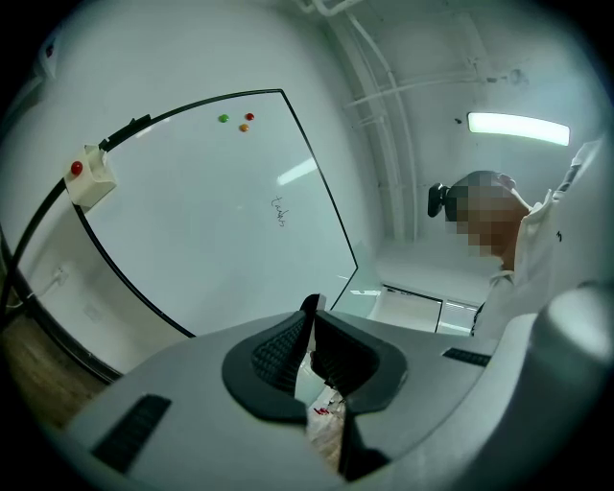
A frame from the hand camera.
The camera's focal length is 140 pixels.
Looking at this photo, what's the depth of the scribble at pixel (x=278, y=211) in centimeters? -> Around 57.0 centimetres
Which is at a greater distance from the camera, the spot at (x=342, y=258) or the spot at (x=316, y=223)? -> The spot at (x=342, y=258)
Less than 70 centimetres from the camera: is that where the spot at (x=201, y=242) is? -> Yes
What's the length of the vector from the scribble at pixel (x=278, y=211) to the spot at (x=229, y=297) in centimeters? -> Around 37.6 centimetres
Which is closer: the spot at (x=414, y=315), the spot at (x=229, y=297)? -> The spot at (x=229, y=297)
Depth of the spot at (x=399, y=288) from the viewer in centimeters? -> Around 206.0 centimetres
